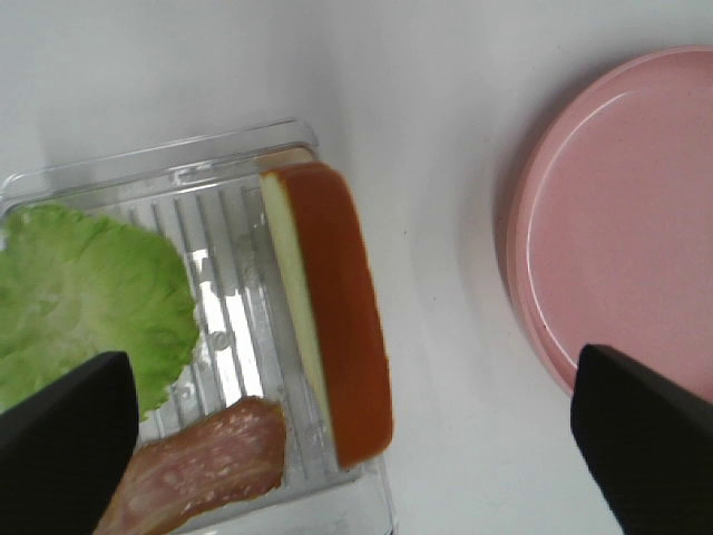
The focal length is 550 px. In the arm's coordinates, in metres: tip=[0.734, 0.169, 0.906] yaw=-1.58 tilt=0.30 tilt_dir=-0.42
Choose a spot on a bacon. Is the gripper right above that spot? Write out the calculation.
Bacon: at (224, 459)
Going straight down, the gripper lands at: (337, 346)
Gap right in the picture ≈ -0.042 m
Gap up in the picture ≈ -0.094 m
Picture right, in the arm's axes = (cos(yaw), sin(yaw)) = (cos(-1.58), sin(-1.58)) = (-0.009, -1.000)
Picture up, in the arm's axes = (-sin(yaw), cos(yaw)) = (1.000, -0.009)
Move = gap right × picture right + gap up × picture up = -0.042 × (-0.009, -1.000) + (-0.094) × (1.000, -0.009) = (-0.094, 0.043) m
Target = tip + move = (0.734, 0.169) + (-0.094, 0.043) = (0.640, 0.212) m
Length of the move = √((-0.094)² + 0.043²) = 0.103 m
Lined up (within 0.02 m)? 0.103 ≥ 0.02, so no
